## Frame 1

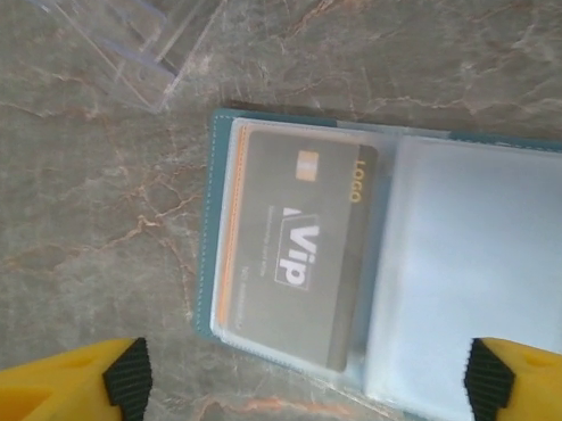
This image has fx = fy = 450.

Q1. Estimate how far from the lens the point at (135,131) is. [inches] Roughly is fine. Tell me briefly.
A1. 9 in or so.

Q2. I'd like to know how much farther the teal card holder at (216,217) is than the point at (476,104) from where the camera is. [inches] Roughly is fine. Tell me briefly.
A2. Something like 2 in.

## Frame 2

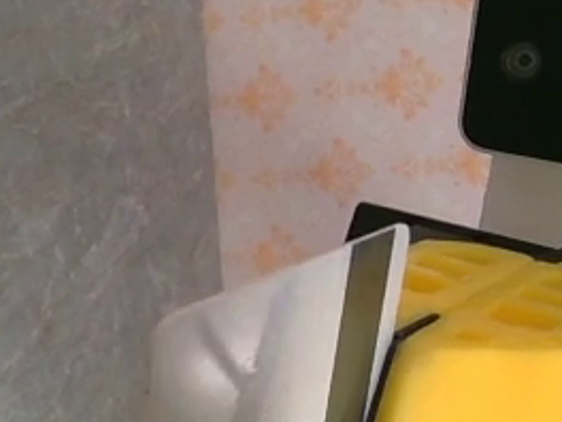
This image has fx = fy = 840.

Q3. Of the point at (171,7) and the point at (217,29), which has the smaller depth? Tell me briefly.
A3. The point at (171,7), it seems.

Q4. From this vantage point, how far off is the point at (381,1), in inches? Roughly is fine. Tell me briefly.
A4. Its depth is about 28 in.

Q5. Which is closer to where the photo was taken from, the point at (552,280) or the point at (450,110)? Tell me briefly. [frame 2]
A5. The point at (552,280) sits closer.

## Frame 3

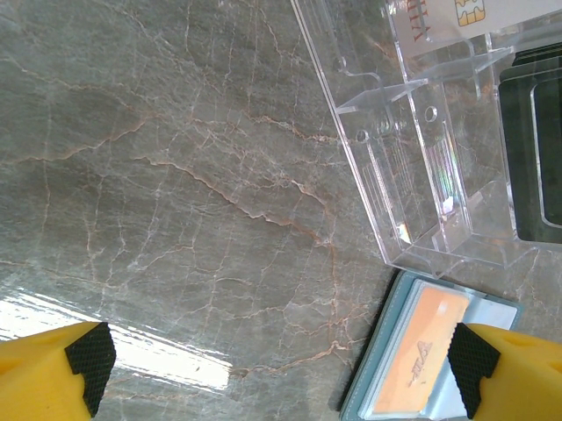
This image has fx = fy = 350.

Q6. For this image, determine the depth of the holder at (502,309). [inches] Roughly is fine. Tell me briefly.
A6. About 10 in.

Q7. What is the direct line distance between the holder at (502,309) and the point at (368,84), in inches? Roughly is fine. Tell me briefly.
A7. ~8 in

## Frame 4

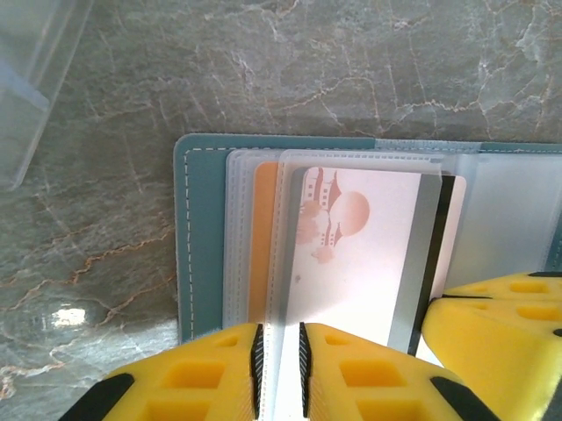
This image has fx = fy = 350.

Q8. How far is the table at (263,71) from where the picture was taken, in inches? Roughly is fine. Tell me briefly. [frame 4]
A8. Looks like 4 in.

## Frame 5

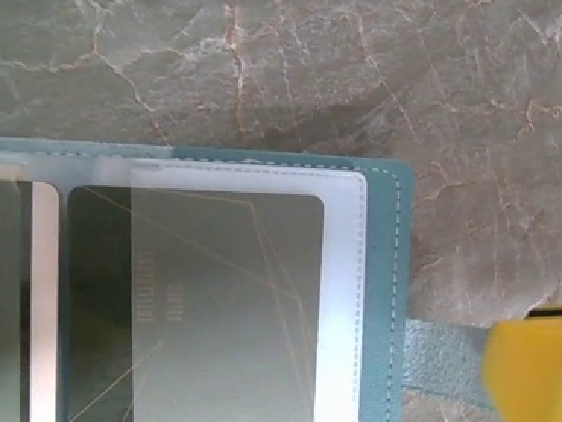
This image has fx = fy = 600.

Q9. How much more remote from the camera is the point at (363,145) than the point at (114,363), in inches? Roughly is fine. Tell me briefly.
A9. Around 2 in deeper.

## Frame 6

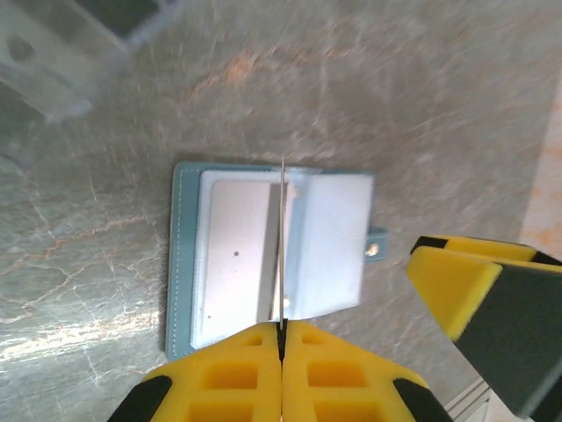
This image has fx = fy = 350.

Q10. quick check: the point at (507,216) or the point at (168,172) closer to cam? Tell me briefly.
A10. That's the point at (168,172).

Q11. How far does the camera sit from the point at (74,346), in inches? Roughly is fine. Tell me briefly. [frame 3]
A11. Roughly 3 in from the viewpoint.

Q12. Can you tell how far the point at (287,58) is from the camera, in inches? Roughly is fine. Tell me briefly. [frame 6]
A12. Roughly 8 in.

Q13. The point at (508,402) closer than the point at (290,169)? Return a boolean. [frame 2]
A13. true

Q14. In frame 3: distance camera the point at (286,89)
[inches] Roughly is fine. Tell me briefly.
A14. 6 in or so.

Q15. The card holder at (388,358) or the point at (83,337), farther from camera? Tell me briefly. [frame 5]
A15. The card holder at (388,358) is more distant.

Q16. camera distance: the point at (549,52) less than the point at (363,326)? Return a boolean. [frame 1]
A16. true

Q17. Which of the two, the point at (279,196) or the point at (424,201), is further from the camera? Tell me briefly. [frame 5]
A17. The more distant is the point at (424,201).

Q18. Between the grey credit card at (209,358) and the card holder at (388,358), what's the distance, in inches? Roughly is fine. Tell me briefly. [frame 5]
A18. Straight line: 2 in.

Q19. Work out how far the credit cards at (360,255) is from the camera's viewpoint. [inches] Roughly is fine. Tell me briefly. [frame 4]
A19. About 4 in.

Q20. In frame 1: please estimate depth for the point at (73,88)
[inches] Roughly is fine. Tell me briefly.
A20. Maybe 10 in.

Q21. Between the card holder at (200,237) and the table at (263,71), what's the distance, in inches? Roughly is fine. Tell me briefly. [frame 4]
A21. My estimate is 2 in.

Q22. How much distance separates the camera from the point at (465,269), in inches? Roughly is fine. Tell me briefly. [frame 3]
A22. It's roughly 10 in from the lens.

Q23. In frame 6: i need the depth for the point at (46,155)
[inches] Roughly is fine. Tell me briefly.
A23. It's roughly 5 in from the lens.

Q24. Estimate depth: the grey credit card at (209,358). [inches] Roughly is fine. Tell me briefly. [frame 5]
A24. Looks like 5 in.

